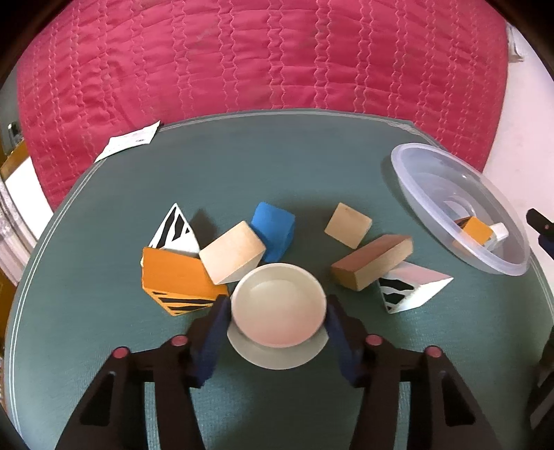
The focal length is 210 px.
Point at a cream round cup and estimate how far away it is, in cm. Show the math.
Location: (279, 302)
Edges: (231, 305), (325, 305)
Size in the image = 325 - 231 = 94 px
Actual size ~ 4.9 cm
Depth = focal length * actual size / size in the image = 210 * 4.9 / 94 = 10.9 cm
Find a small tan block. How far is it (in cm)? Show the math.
Location: (349, 225)
Edges: (339, 241), (356, 210)
Size in the image = sqrt((356 - 339)**2 + (241 - 210)**2) = 35 px
Actual size ~ 2.8 cm
Depth = focal length * actual size / size in the image = 210 * 2.8 / 35 = 16.8 cm
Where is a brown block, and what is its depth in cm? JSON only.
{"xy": [366, 264], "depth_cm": 11.7}
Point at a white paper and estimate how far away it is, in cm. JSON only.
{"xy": [143, 136], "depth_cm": 33.4}
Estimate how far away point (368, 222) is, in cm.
15.3
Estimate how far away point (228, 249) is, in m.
0.135
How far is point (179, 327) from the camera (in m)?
0.118
